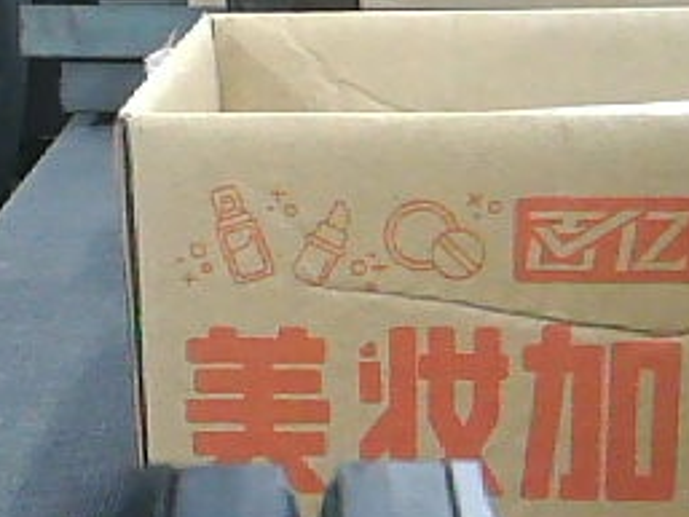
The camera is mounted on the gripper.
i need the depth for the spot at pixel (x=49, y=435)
510 mm, roughly.
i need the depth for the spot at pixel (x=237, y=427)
362 mm, roughly.
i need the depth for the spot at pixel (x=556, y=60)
482 mm, roughly.
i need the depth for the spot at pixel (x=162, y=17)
958 mm, roughly.
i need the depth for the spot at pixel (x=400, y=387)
358 mm, roughly.
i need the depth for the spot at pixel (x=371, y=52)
482 mm, roughly.
